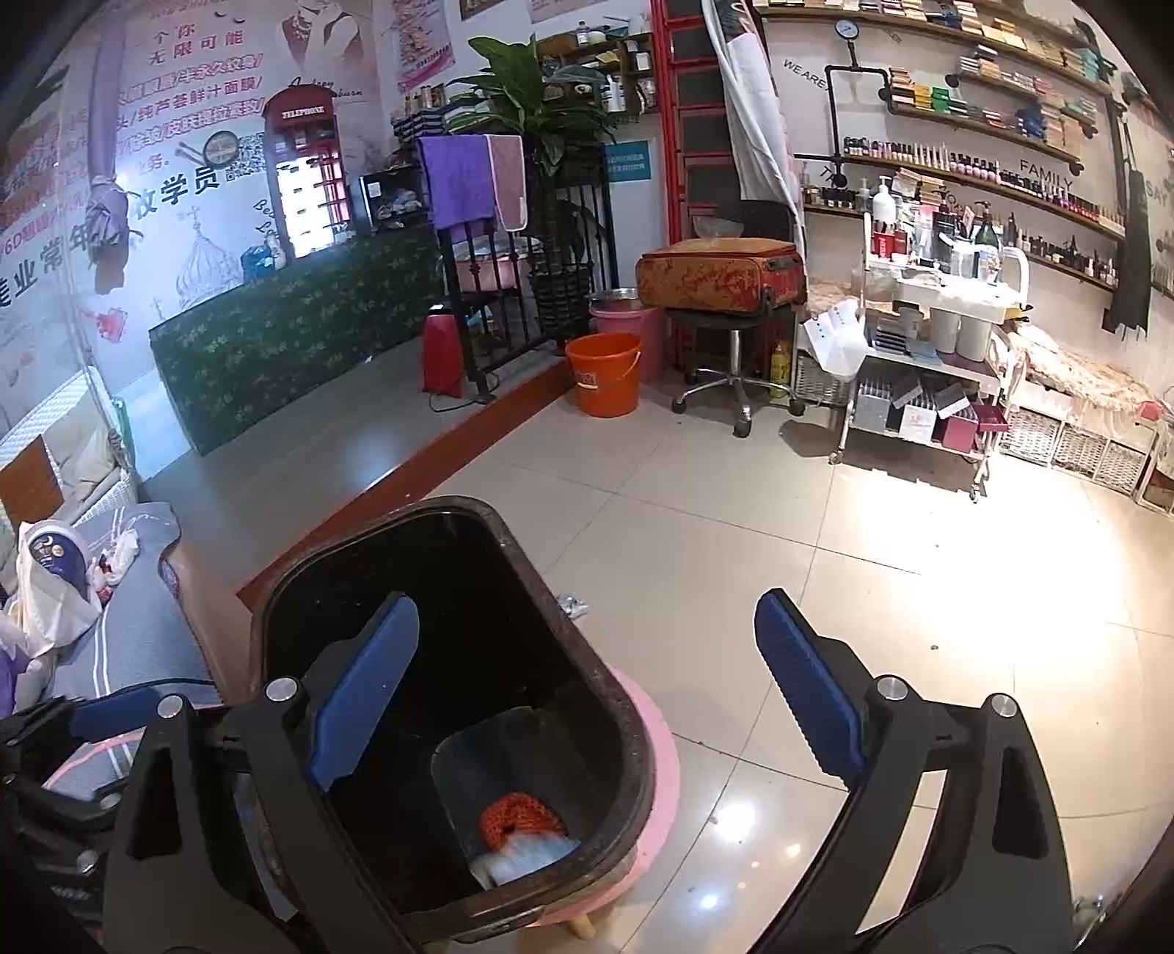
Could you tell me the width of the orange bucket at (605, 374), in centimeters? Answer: approx. 25.4 centimeters
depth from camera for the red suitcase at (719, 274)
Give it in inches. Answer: approx. 49.2 inches
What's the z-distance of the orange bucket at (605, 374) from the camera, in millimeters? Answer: approx. 1601 millimeters
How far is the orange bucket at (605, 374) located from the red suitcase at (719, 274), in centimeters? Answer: approx. 54.9 centimeters
